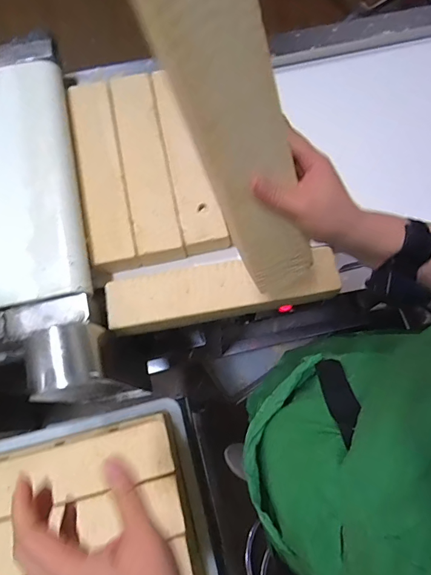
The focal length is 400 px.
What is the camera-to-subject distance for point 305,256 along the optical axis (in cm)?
47.0

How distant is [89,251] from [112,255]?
0.037m

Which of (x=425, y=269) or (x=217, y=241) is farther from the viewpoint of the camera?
(x=217, y=241)

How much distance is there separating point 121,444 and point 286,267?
360mm

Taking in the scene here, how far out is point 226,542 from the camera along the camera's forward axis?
1.311 meters

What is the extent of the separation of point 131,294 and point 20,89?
397 mm

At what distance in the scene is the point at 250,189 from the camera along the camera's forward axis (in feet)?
1.240

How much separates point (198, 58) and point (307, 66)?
0.643 m

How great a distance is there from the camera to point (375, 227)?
0.411 m

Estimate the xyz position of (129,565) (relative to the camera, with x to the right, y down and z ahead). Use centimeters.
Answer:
(-5.6, 18.2, 26.0)

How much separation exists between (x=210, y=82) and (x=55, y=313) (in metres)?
0.381

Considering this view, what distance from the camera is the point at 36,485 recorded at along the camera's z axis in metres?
0.575

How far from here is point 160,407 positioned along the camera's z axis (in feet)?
2.401

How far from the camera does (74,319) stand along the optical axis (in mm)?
554

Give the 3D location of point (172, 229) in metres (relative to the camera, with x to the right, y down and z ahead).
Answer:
(-0.070, -0.094, 0.644)

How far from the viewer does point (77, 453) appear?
0.591 m

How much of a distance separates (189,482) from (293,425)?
0.338m

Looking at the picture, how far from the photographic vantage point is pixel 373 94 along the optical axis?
0.902 metres

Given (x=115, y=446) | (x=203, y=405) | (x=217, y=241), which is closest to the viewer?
(x=115, y=446)

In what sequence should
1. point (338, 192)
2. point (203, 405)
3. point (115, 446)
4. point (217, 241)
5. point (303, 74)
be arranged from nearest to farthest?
point (338, 192)
point (115, 446)
point (217, 241)
point (303, 74)
point (203, 405)

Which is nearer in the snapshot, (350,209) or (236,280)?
(350,209)

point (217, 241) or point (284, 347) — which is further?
point (284, 347)

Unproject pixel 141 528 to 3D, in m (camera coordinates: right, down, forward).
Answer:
(-0.051, 0.167, 0.275)
